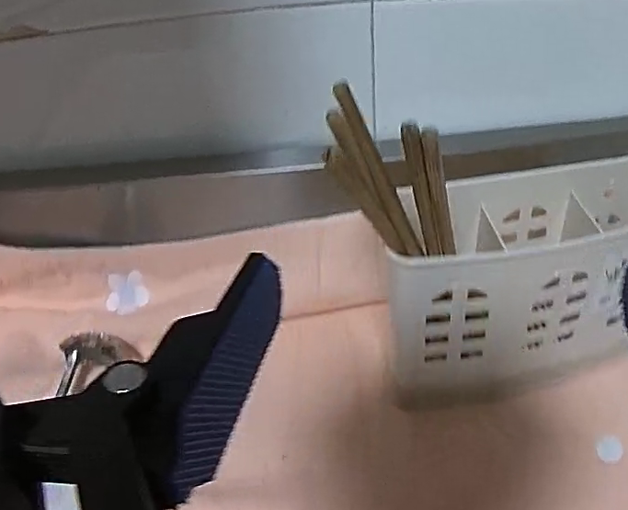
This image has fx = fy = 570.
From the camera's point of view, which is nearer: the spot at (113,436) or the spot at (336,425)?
the spot at (113,436)

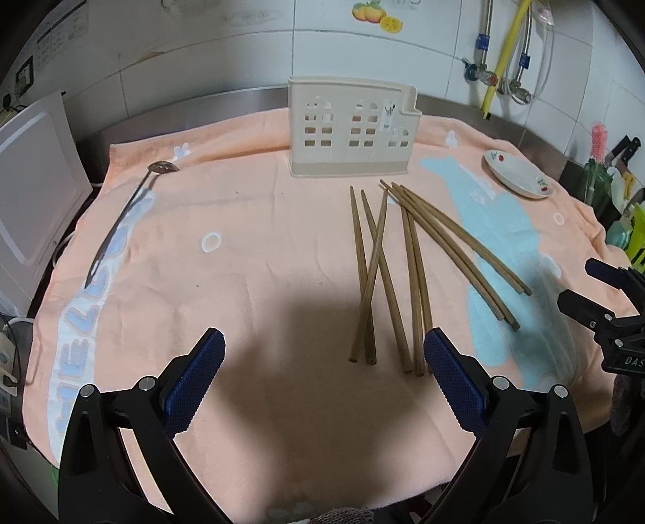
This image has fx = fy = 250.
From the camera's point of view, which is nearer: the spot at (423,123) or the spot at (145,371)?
the spot at (145,371)

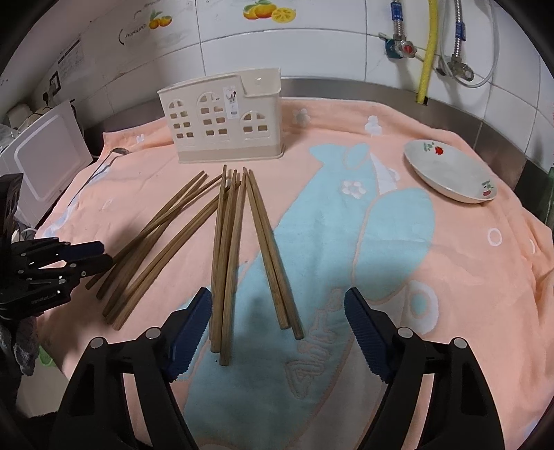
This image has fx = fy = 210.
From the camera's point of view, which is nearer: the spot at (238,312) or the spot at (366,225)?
the spot at (238,312)

